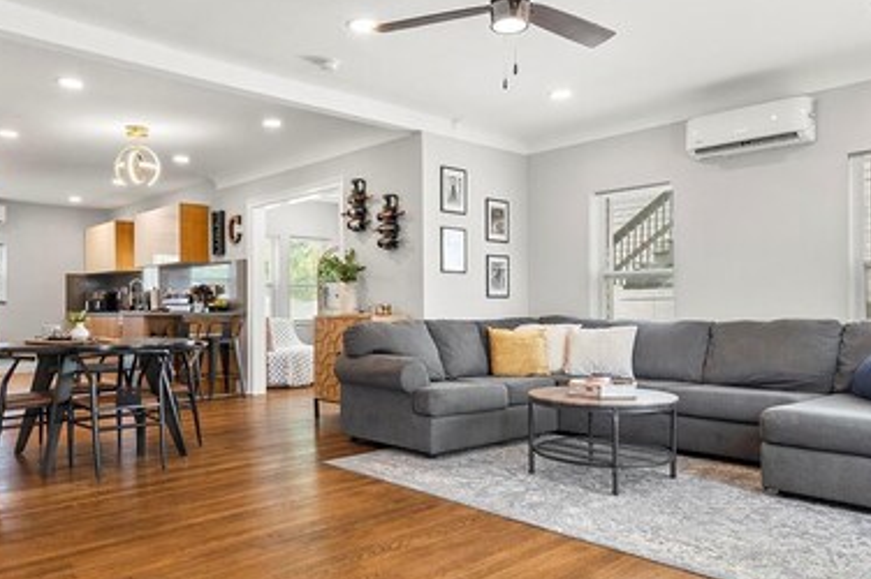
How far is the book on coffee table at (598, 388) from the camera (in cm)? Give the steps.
Endpoints: (568, 388), (638, 388)
Physical size ~ 39.9 cm
Size in pixels = 638 - 568 = 70 px
Focal length ~ 670 px
Distance from the camera = focal length * physical size / size in pixels = 670 * 39.9 / 70 = 381.9 cm
